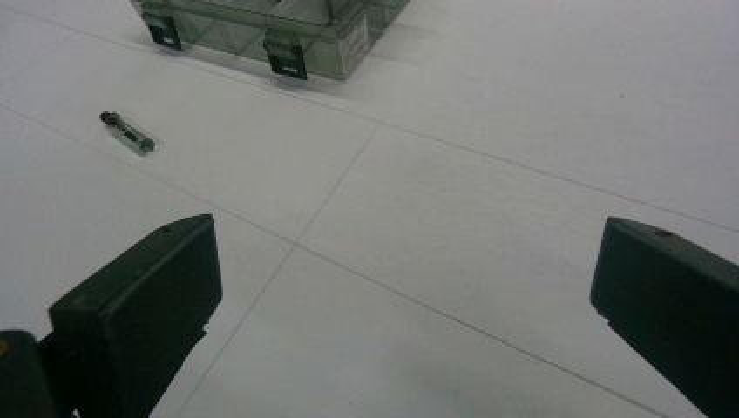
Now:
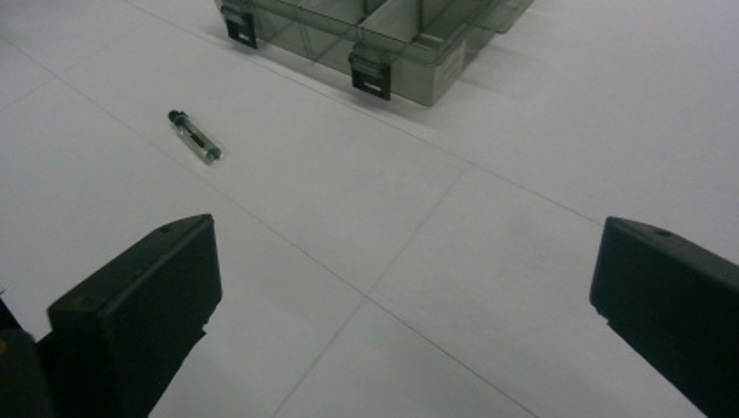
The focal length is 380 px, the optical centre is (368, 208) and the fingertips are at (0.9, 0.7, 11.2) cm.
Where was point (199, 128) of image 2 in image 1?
[132, 125]
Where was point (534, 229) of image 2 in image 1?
[437, 168]
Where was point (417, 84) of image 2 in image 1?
[327, 60]
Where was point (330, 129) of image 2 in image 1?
[255, 112]
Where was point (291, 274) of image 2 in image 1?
[228, 237]
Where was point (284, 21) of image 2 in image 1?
[204, 21]
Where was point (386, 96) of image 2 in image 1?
[303, 77]
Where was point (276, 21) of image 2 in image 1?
[196, 22]
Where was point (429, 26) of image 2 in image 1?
[339, 13]
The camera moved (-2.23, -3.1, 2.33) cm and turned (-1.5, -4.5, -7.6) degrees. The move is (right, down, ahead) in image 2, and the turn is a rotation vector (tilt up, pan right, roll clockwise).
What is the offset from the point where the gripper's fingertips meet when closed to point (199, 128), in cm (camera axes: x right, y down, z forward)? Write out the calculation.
In image 1: (132, 125)
Lens distortion: small
Corrected for the turn = (132, 125) rotated by (1.5, 4.5, 7.6) degrees = (183, 91)
Disparity in y = 91 − 128 = -37 px
Pixels from centre = 91 − 208 = -117 px
Depth = (focal length × move down − pixels from centre × move ahead) / disparity = (380 × (-3.1) − (-117) × 2.33) / (-37) = (-1178 − (-272.61)) / (-37) = -905.39 / (-37) = 24.5 cm
Right of the camera = (x − centre x) × depth / focal length = (199 − 368) × 24.5 / 380 = -10.9 cm
Down from the camera = (y − centre y) × depth / focal length = (128 − 208) × 24.5 / 380 = -5.2 cm
From the fingertips = (right, down, depth) − fingertips = (-10.9, -5.2, 24.5) − (0.9, 0.7, 11.2) = (-11.8, -5.9, 13.3) cm
Between the fingers? no
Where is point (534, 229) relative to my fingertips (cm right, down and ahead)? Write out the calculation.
In image 1: (437, 168)
Lens distortion: small
Corrected for the turn = (437, 168) rotated by (1.5, 4.5, 7.6) degrees = (474, 169)
Disparity in x = 474 − 534 = -60 px
Pixels from centre = 474 − 368 = 106 px
Depth = (focal length × move right − pixels from centre × move ahead) / disparity = (380 × (-2.23) − 106 × 2.33) / (-60) = (-847.4 − 246.98) / (-60) = -1094.38 / (-60) = 18.2 cm
Right of the camera = (x − centre x) × depth / focal length = (534 − 368) × 18.2 / 380 = 8.0 cm
Down from the camera = (y − centre y) × depth / focal length = (229 − 208) × 18.2 / 380 = 1.0 cm
From the fingertips = (right, down, depth) − fingertips = (8.0, 1.0, 18.2) − (0.9, 0.7, 11.2) = (7.1, 0.3, 7.0) cm
Between the fingers? no
